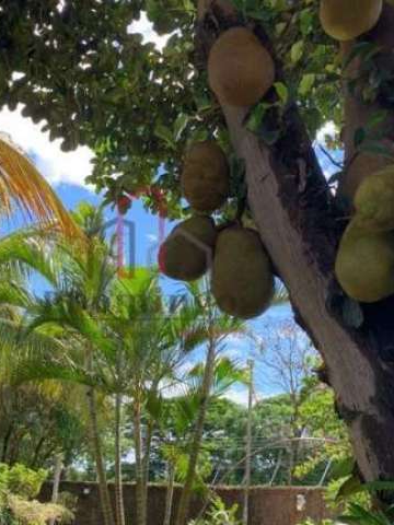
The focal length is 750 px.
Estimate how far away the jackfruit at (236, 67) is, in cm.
163.8
